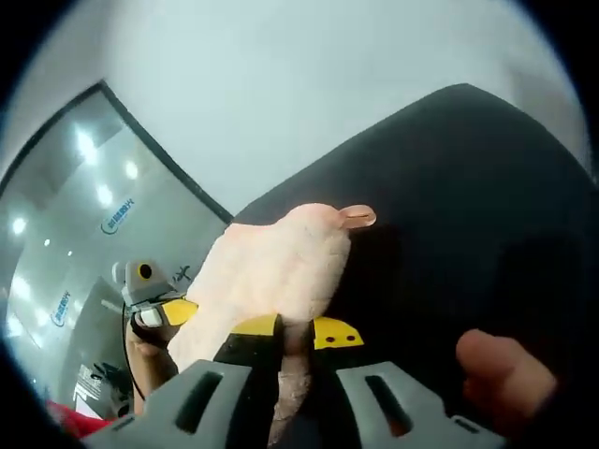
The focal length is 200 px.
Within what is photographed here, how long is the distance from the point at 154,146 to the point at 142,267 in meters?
1.098

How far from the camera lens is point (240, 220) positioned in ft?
2.790

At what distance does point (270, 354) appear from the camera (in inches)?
2.72

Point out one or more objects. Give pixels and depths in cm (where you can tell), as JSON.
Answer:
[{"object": "glass wall", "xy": [84, 214]}, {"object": "small loop tag", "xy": [357, 218]}, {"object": "black table", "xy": [450, 206], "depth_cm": 14.4}]

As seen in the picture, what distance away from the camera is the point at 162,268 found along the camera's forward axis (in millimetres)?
880

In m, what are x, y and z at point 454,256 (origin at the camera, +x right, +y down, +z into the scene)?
(0.118, 0.025, 0.114)

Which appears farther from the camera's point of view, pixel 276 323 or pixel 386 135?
pixel 386 135

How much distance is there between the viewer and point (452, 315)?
0.088 m

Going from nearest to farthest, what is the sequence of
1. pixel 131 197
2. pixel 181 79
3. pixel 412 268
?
1. pixel 412 268
2. pixel 181 79
3. pixel 131 197

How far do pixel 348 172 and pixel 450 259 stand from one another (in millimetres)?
283

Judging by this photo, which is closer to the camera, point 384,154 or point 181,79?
point 384,154

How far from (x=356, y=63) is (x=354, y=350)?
0.562 m

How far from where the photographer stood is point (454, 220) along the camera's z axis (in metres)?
0.132

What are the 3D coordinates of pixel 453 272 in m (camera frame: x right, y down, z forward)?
(0.112, 0.035, 0.107)

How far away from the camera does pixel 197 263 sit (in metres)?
1.036

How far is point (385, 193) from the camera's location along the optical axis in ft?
0.781

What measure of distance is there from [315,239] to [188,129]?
95.4 centimetres

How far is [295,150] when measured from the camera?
66.5 cm
